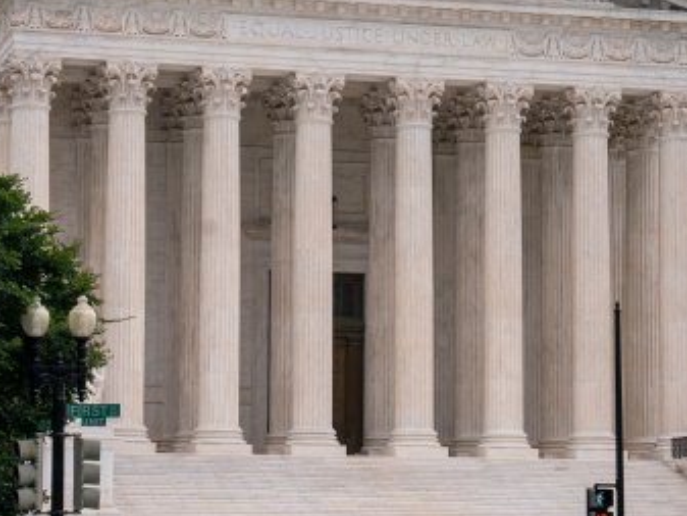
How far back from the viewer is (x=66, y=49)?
220 ft

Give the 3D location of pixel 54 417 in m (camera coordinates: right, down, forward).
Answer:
(-3.58, 1.96, 28.39)

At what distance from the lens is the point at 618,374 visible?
33.4 m

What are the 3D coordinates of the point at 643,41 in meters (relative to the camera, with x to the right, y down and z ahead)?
(9.45, -6.81, 72.21)

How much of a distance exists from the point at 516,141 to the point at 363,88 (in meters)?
5.05

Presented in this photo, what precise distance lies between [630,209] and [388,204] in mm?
8691

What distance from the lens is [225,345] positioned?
6774cm

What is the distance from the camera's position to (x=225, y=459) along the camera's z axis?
215ft

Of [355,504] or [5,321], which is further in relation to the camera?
[355,504]

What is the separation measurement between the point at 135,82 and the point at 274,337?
935 centimetres

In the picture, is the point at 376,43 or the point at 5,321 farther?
the point at 376,43

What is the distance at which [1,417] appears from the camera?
29044 mm

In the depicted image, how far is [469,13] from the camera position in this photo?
70305 mm

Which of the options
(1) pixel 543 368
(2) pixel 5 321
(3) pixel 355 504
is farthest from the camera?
(1) pixel 543 368

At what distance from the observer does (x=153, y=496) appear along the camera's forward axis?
61.2m

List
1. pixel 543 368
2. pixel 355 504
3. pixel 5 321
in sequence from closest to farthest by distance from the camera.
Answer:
pixel 5 321
pixel 355 504
pixel 543 368

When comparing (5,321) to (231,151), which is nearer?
(5,321)

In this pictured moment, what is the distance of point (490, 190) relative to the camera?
70451mm

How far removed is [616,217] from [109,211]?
18085 millimetres

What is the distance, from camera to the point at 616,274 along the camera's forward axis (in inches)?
2962

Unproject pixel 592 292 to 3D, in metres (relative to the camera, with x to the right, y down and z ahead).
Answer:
(7.72, 1.08, 71.13)

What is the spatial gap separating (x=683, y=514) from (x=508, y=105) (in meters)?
14.3

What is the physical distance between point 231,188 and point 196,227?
8.95 feet
